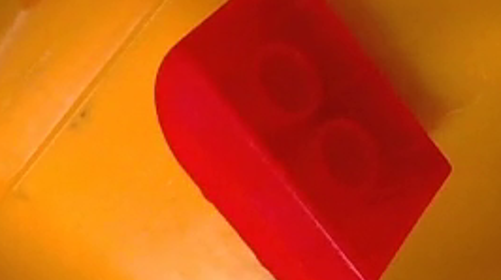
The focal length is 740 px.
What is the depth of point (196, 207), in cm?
15.8
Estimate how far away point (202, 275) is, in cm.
16.5
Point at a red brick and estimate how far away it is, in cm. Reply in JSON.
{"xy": [302, 128], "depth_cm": 11.5}
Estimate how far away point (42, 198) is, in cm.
16.8
